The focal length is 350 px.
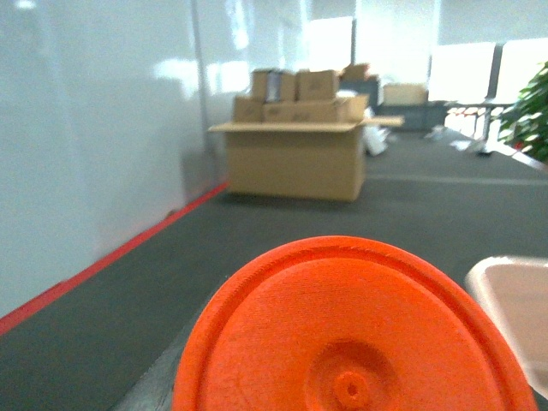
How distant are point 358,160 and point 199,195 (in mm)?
561

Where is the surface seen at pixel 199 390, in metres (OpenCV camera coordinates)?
(-0.015, 0.034, 0.066)

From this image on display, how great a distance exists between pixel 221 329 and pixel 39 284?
2.535 feet

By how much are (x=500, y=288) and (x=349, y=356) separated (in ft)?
1.405

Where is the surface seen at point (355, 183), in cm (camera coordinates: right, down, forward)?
(24.1, -9.6, 110.1)

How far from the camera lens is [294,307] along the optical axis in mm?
75

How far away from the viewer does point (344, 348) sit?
73mm

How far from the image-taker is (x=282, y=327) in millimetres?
73

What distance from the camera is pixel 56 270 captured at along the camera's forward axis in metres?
0.713

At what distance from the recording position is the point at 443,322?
0.071 m

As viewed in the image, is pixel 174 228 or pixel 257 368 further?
pixel 174 228

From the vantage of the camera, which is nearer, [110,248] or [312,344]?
[312,344]

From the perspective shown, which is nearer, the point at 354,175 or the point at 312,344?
the point at 312,344

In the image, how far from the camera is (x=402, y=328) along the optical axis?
0.235 ft

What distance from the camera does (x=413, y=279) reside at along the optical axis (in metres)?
0.074

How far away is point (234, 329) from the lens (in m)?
0.073

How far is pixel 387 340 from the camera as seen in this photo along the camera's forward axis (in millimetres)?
71

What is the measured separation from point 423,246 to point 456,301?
0.805 meters

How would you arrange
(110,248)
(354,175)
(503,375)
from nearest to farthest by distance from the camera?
(503,375) → (110,248) → (354,175)

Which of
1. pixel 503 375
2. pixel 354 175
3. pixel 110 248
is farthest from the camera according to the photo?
pixel 354 175

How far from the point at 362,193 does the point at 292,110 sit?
0.370 m

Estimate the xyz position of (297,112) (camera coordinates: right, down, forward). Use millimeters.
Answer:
(56, -324, 1106)
